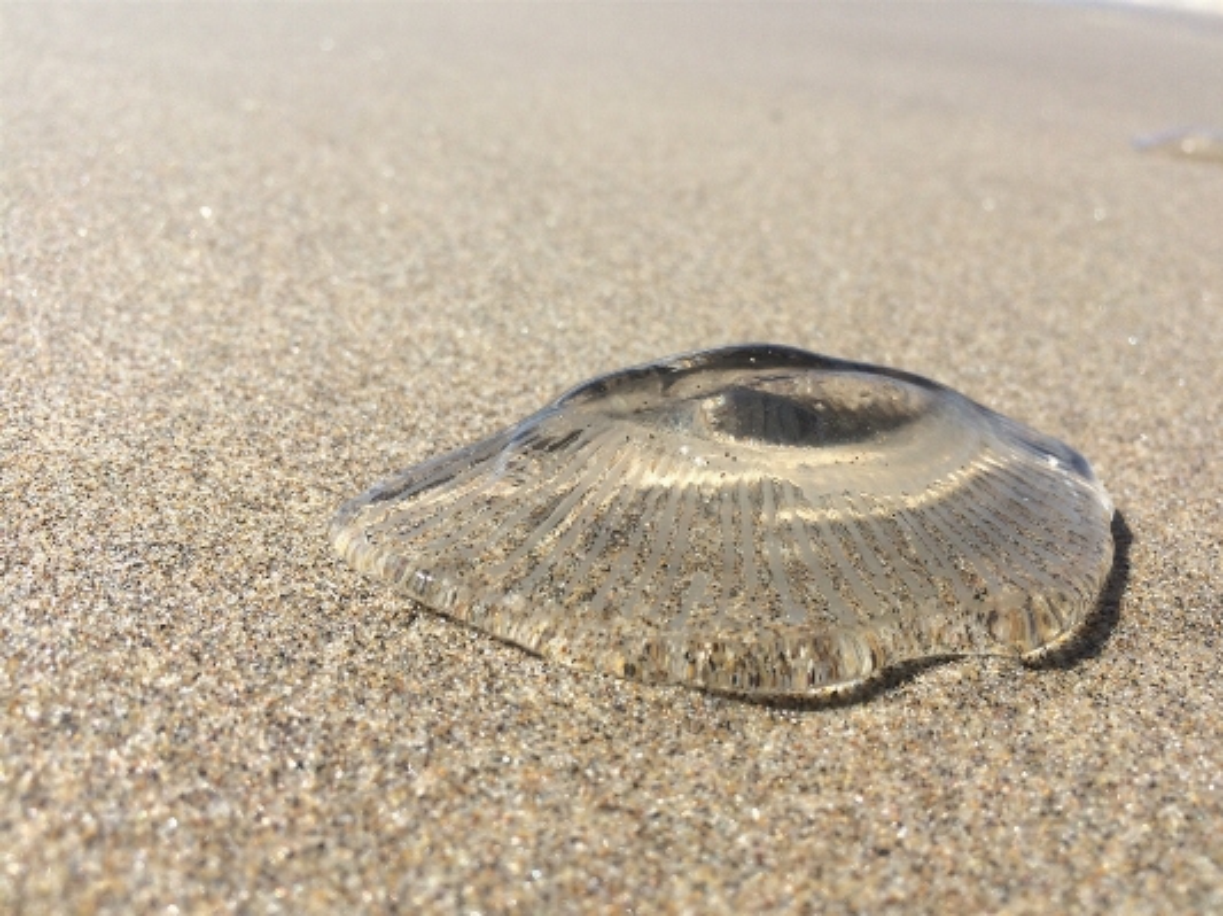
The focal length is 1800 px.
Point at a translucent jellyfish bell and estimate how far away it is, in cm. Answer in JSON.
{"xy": [751, 526], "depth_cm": 17.8}
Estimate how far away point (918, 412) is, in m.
0.195
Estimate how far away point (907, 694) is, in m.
0.168
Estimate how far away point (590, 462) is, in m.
0.187
